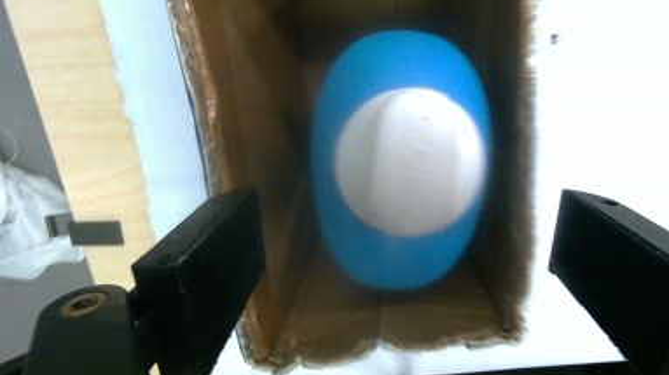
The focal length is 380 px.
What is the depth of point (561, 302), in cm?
29.9
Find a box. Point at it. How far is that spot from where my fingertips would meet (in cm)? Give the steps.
Where the fingertips would meet: pixel (404, 202), depth ~ 11.2 cm
Box: pixel (262, 35), depth ~ 17.1 cm
Forward = object depth - fingertip depth = 17.1 - 11.2 = 5.9 cm
Right of the fingertips ~ -5.9 cm
Down from the fingertips ~ -7.4 cm
Straight-line distance = sqrt(forward**2 + right**2 + down**2) = sqrt(5.9**2 + (-5.9)**2 + (-7.4)**2) = 11.2 cm
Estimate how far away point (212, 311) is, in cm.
7.6
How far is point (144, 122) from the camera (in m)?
0.280
